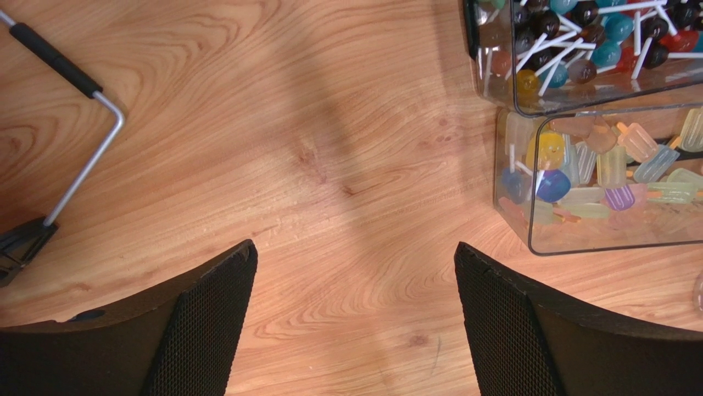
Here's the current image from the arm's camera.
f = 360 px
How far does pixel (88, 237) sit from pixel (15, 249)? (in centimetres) about 4.0 centimetres
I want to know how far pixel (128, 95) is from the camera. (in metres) about 0.230 metres
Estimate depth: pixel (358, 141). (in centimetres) about 23.9 centimetres
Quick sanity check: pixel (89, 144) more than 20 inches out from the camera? nope
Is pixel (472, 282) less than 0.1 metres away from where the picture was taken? nope
